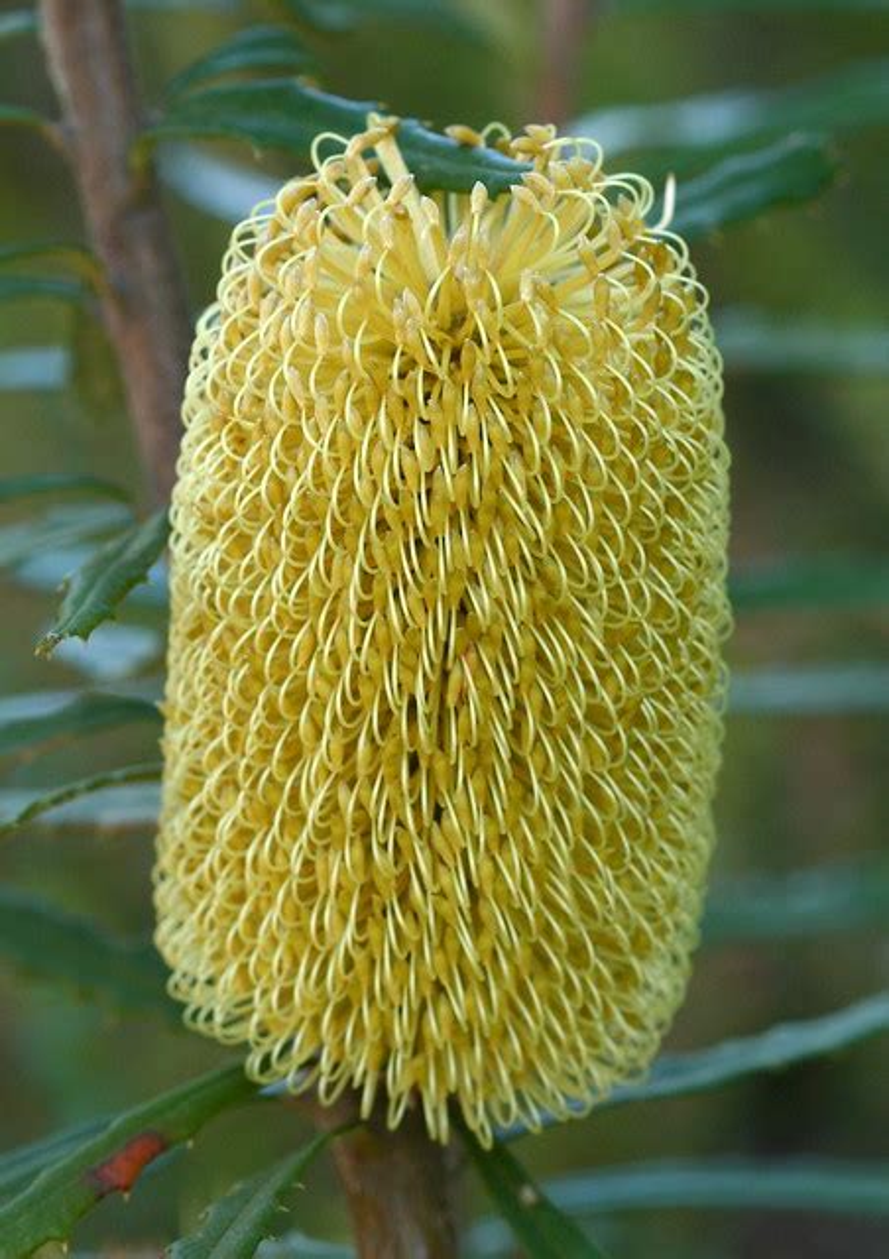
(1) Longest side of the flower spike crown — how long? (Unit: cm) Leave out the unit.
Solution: 13.7
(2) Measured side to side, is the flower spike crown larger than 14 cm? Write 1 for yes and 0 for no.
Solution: 0
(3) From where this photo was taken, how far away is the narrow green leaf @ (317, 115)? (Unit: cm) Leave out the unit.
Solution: 38.0
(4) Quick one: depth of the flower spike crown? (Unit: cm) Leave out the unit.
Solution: 35.4
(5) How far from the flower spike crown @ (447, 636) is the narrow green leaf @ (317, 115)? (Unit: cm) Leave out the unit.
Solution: 8.2
